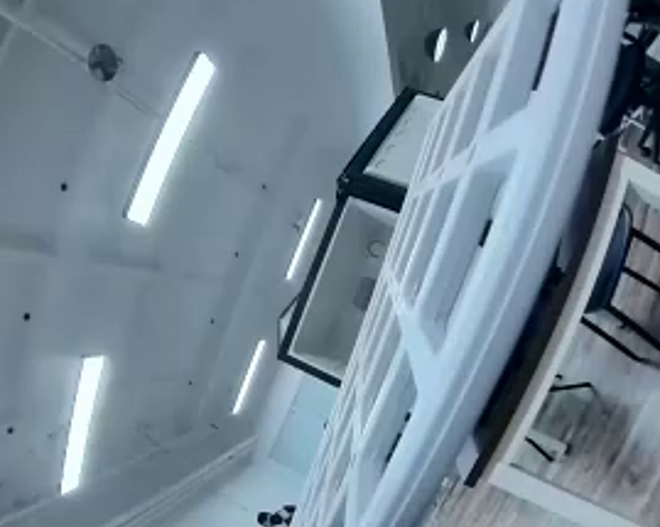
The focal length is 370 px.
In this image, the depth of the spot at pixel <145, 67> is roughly 92.9 inches.
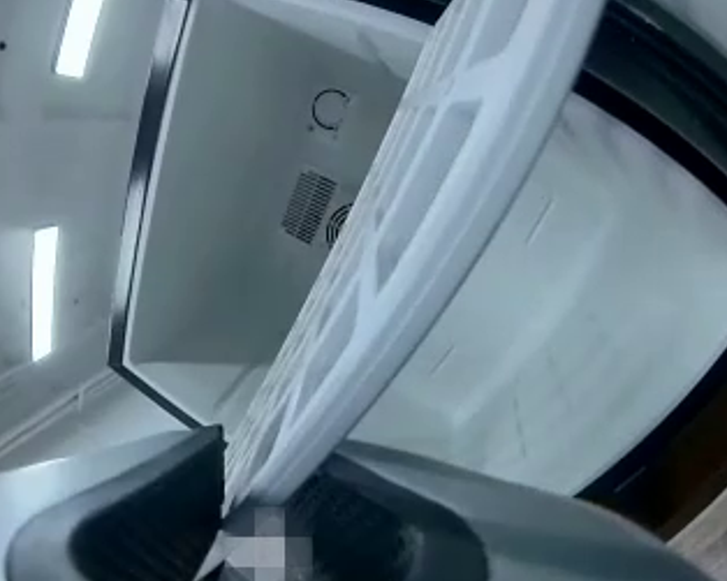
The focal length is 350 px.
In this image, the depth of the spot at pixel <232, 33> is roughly 7.4 inches.
